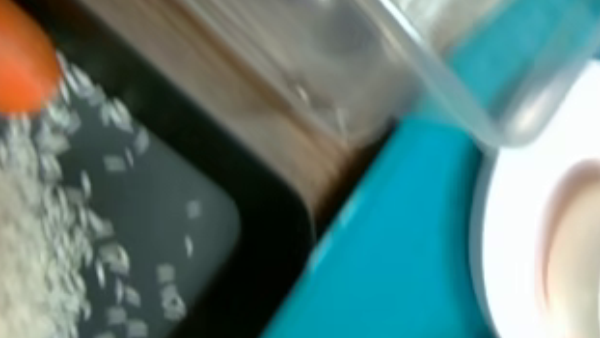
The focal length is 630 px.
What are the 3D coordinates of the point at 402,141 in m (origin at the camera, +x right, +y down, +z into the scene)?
(0.048, -0.012, 0.288)

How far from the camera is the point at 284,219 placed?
0.236m

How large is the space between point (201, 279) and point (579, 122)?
0.227 meters

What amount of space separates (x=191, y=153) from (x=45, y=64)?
5.9 cm

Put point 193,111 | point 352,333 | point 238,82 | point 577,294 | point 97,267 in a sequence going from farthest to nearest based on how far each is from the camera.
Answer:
point 577,294, point 352,333, point 238,82, point 97,267, point 193,111

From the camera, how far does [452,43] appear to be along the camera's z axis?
10.66 inches

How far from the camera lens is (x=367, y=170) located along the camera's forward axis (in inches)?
11.36

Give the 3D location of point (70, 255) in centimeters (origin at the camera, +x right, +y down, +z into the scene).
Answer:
(-7.6, 2.9, 22.9)

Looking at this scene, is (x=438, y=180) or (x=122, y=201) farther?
(x=438, y=180)

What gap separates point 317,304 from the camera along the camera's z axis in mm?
279

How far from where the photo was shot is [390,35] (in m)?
0.167

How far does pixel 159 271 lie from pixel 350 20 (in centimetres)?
12.0

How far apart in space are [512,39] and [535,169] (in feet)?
0.305

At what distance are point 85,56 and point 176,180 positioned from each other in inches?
2.22

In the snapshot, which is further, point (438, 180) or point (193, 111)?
point (438, 180)

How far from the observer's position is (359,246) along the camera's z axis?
0.942 feet

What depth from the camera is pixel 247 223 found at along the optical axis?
256mm

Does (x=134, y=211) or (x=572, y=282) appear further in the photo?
(x=572, y=282)

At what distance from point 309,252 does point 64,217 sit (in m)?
0.083

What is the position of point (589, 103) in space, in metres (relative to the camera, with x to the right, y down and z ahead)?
(0.166, -0.038, 0.338)

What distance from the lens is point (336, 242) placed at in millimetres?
278

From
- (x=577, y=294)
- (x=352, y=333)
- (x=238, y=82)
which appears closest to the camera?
(x=238, y=82)

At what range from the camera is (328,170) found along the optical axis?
0.280 metres
